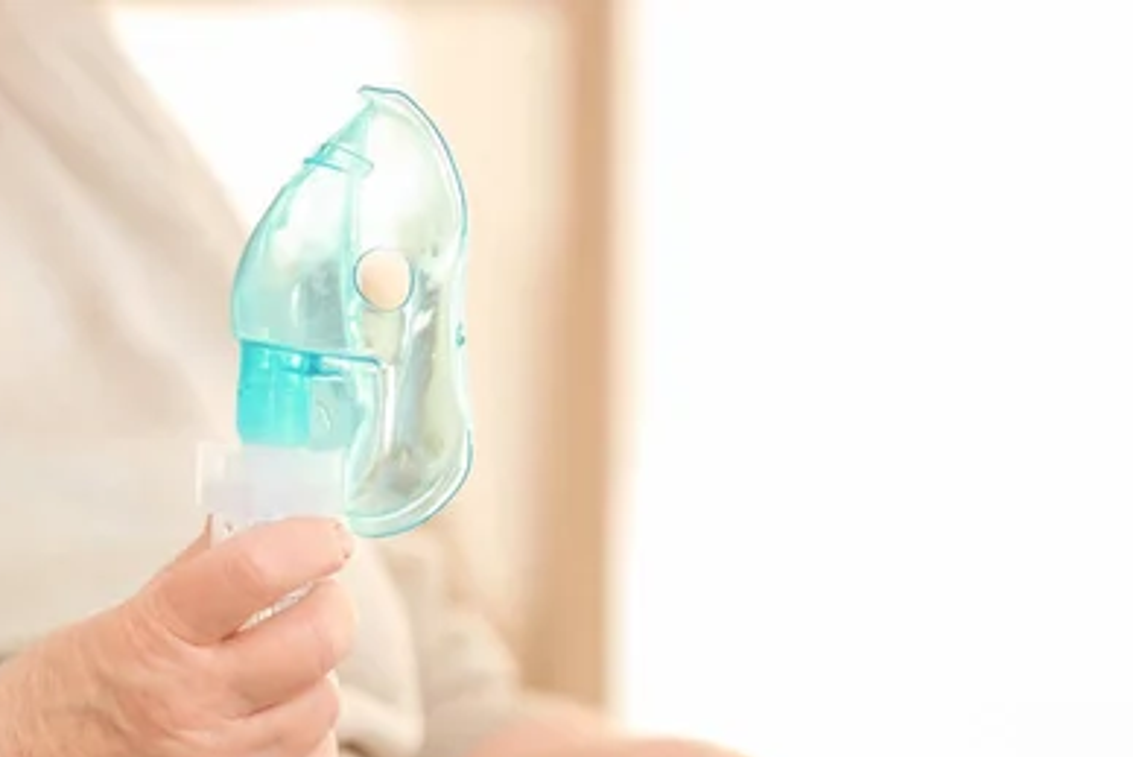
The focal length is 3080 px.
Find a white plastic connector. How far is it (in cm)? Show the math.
Pixel: (270, 483)
Endpoints: (197, 483), (346, 483)
Apparent size = 346 - 197 = 149 px
True size ≈ 3.9 cm
Distance = focal length × true size / apparent size = 3080 × 3.9 / 149 = 80.6 cm
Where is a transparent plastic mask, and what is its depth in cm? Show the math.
Pixel: (363, 317)
Endpoints: (363, 89), (369, 533)
Apparent size = √((369 - 363)² + (533 - 89)²) = 444 px
True size ≈ 12.1 cm
Distance = focal length × true size / apparent size = 3080 × 12.1 / 444 = 83.9 cm
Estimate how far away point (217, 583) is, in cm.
79.5
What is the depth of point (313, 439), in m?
0.815
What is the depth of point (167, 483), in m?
1.040
